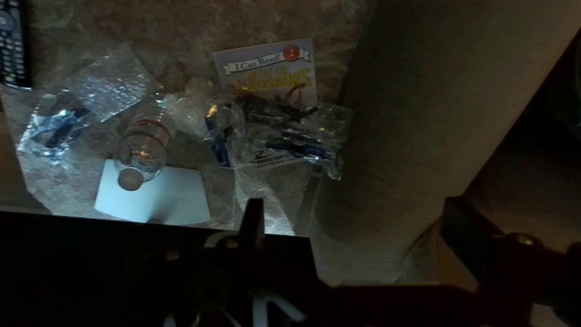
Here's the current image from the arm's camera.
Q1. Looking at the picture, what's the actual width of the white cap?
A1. 1.1in

